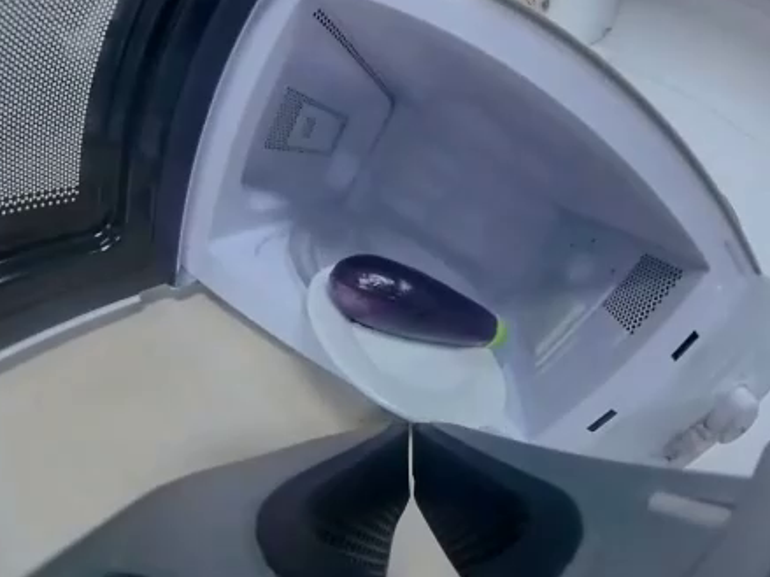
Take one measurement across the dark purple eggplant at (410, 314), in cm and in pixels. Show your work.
Actual size ≈ 4.2 cm
Endpoints: (401, 339), (425, 274)
Apparent size = √((425 − 401)² + (339 − 274)²) = 69 px
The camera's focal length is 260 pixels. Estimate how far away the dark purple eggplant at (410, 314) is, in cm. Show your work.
Distance from the camera = focal length × actual size ÷ apparent size = 260 × 4.2 ÷ 69 = 15.8 cm
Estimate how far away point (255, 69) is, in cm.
10.6
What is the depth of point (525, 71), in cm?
9.1
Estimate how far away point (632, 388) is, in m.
0.147
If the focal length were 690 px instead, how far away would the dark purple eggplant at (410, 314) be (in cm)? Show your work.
Distance from the camera = focal length × actual size ÷ apparent size = 690 × 4.2 ÷ 69 = 42.0 cm
